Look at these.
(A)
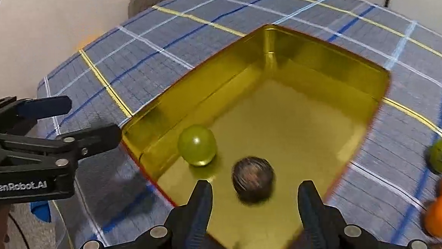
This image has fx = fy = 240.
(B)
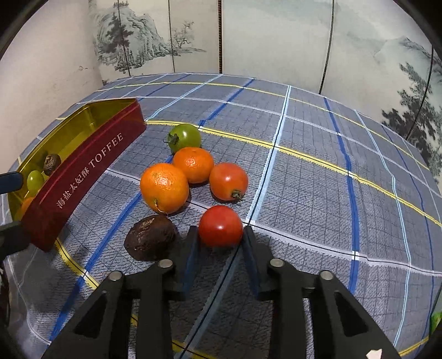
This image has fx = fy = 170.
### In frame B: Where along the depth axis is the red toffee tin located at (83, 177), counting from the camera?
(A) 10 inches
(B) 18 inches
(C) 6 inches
C

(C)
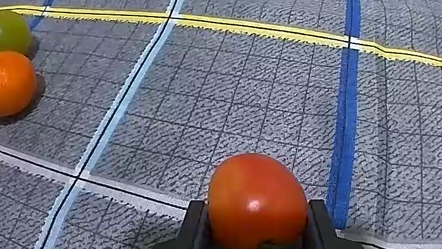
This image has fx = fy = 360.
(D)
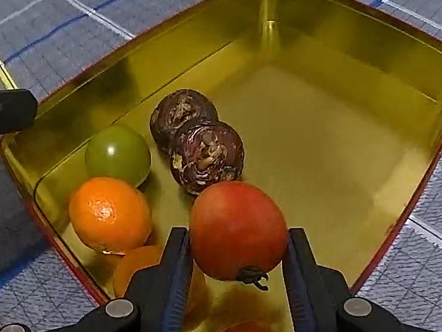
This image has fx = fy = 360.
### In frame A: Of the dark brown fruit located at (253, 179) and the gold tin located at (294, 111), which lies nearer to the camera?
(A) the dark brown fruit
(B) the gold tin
A

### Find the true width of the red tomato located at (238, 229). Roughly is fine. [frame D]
1 inch

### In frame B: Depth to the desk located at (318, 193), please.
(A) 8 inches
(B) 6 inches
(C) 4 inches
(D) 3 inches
B

